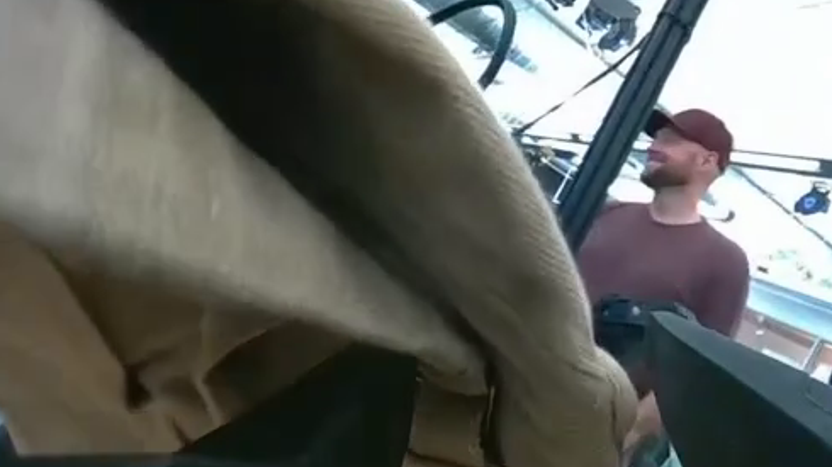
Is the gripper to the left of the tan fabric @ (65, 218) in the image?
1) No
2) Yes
1

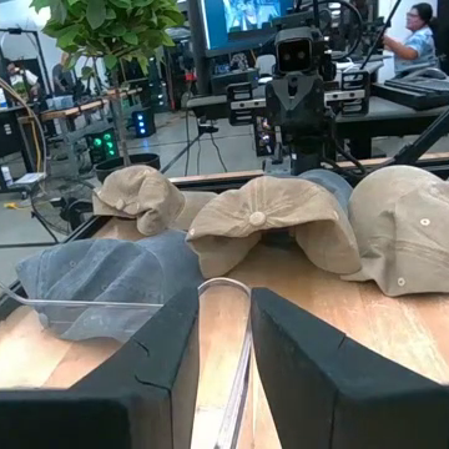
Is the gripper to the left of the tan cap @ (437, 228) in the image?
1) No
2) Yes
2

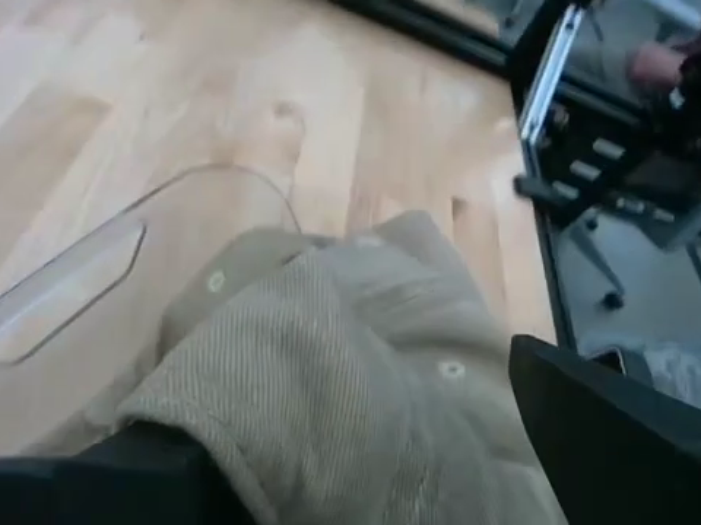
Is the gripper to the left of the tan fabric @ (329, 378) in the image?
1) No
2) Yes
1

